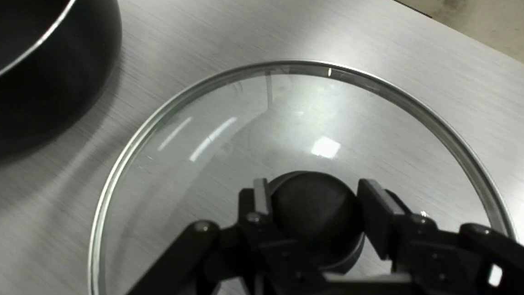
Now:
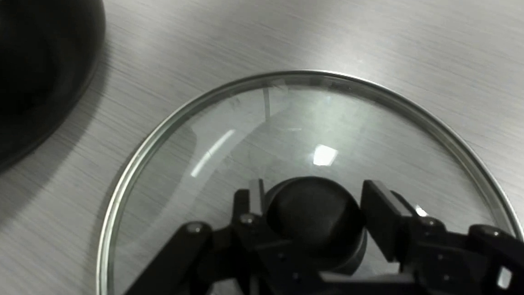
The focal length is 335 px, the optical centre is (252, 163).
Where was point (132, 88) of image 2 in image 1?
[140, 92]
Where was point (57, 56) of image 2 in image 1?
[85, 69]
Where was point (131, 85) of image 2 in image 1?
[140, 89]
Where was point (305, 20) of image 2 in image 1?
[290, 46]
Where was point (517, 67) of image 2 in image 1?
[453, 105]
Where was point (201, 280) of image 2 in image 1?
on the gripper
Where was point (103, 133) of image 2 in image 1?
[115, 129]
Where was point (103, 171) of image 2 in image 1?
[113, 160]
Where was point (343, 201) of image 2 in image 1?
moved
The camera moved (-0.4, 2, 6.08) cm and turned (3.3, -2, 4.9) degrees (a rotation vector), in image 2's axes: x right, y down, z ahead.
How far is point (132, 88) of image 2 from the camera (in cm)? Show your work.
Same point in image 1: (140, 92)
Lens distortion: small
With the camera's turn undone = (140, 92) rotated by (-3.3, 2, -4.9) degrees = (149, 122)
Shift in y = 122 - 88 = 34 px
Pixels from centre = 122 - 163 = -41 px
Depth = (focal length × move down - pixels from centre × move ahead) / shift = (335 × 2 - (-41) × 6.08) / 34 = (670 - (-249.28)) / 34 = 919.28 / 34 = 27.0 cm
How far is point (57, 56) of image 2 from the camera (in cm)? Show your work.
Same point in image 1: (85, 69)
Lens distortion: small
With the camera's turn undone = (85, 69) rotated by (-3.3, 2, -4.9) degrees = (95, 104)
Shift in y = 104 - 56 = 48 px
Pixels from centre = 104 - 163 = -59 px
Depth = (focal length × move down - pixels from centre × move ahead) / shift = (335 × 2 - (-59) × 6.08) / 48 = (670 - (-358.72)) / 48 = 1028.72 / 48 = 21.4 cm
